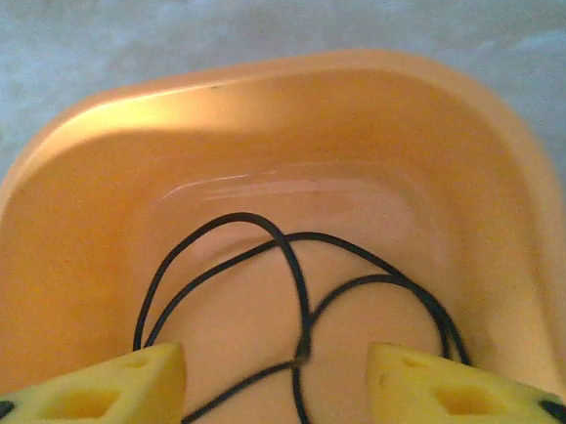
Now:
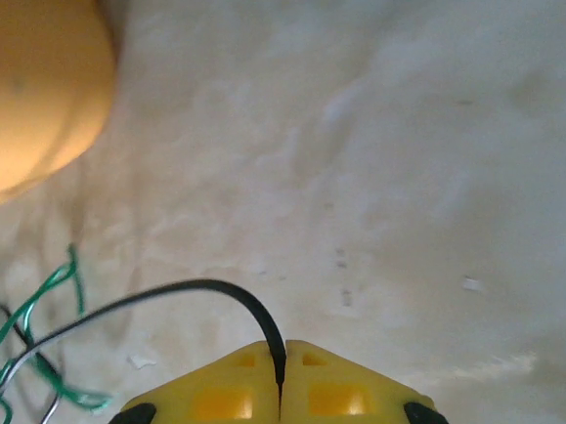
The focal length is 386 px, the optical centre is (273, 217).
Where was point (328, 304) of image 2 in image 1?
out of view
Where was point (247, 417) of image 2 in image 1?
on the gripper
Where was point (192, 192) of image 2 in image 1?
out of view
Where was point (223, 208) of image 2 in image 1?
out of view
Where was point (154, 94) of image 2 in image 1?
out of view
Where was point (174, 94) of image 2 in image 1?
out of view
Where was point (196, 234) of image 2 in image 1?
out of view
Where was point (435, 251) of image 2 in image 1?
out of view
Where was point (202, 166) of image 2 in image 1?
out of view
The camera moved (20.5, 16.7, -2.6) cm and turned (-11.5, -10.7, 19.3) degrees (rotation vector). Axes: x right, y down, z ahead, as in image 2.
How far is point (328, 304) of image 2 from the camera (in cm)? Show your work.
In image 1: out of view, so can't triangulate
Depth by eye ≈ 14.0 cm
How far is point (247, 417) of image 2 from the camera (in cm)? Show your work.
In image 1: it moves with the camera, so can't triangulate
Depth by eye ≈ 6.1 cm
